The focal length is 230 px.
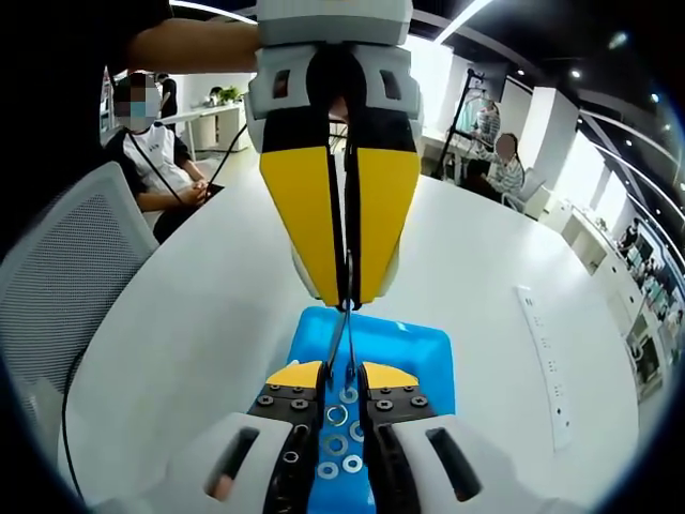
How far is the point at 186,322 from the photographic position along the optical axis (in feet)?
0.611

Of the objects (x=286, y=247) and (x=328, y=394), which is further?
(x=286, y=247)

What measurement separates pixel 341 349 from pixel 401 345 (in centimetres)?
5.4

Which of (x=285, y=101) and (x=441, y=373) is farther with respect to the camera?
(x=441, y=373)

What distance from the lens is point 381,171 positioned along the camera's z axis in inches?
2.55

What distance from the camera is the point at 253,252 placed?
0.919 feet

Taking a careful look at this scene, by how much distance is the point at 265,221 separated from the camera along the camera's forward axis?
0.335 metres

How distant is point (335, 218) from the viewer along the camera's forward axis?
6.3cm

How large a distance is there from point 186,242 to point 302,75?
29.5cm

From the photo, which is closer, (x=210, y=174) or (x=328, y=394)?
(x=328, y=394)

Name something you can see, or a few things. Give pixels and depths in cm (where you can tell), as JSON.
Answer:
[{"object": "tweezers", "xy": [345, 322]}, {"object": "washers", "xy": [337, 419], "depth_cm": 15.0}]

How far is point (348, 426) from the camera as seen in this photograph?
14.6cm

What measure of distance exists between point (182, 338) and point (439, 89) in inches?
166.03

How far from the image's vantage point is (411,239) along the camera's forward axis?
14.26 inches

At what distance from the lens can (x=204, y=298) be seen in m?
0.213

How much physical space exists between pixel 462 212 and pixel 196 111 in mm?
3273

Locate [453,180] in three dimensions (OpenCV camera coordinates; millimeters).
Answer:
(1110, -826, 2002)

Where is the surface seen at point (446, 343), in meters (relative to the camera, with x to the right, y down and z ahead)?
(0.084, 0.066, 0.162)
